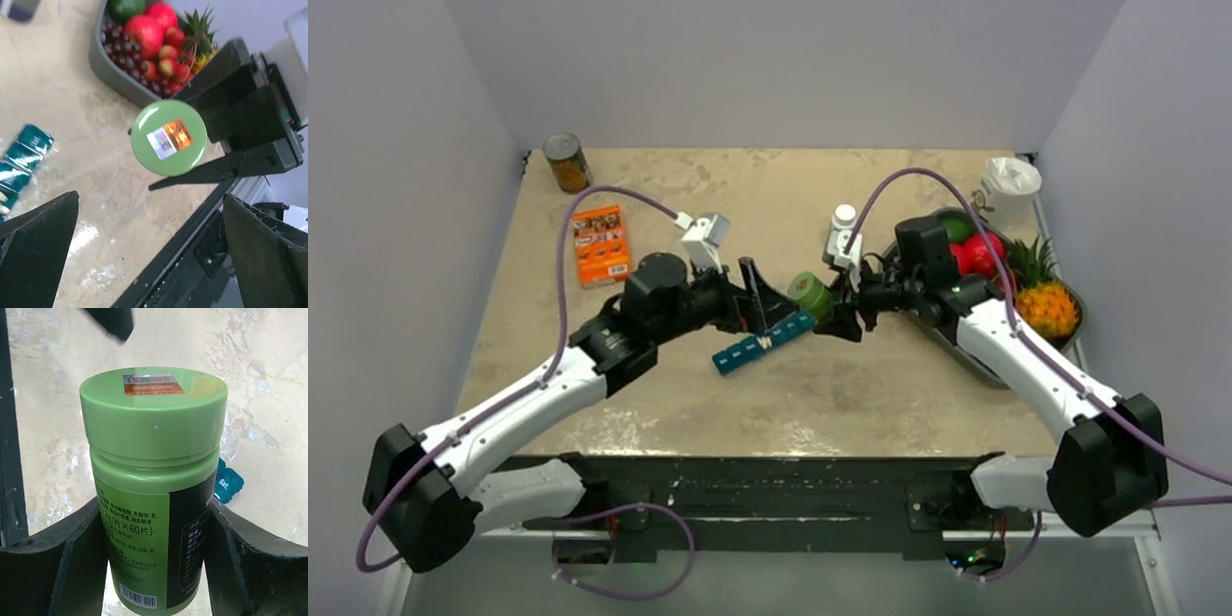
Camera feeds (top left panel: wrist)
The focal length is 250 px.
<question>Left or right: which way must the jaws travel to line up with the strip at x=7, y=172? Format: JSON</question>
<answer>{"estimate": "left"}</answer>
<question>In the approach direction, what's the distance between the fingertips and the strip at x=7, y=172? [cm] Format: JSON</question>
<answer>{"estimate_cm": 9.8}</answer>
